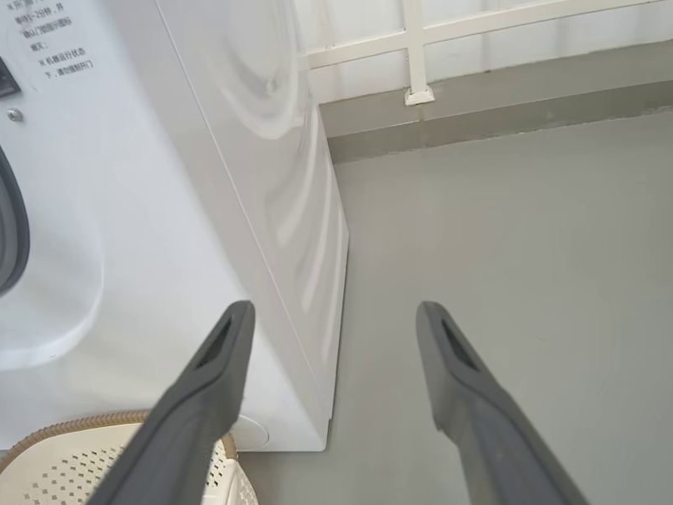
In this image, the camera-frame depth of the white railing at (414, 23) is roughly 77.9 centimeters.
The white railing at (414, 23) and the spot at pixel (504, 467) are 86.7 centimeters apart.
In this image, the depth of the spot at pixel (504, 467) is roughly 6.5 centimeters.
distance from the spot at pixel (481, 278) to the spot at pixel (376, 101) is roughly 51.2 centimeters
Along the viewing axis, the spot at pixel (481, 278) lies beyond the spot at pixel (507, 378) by 10.7 centimeters.
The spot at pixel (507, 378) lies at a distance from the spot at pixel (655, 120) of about 58.5 centimeters.
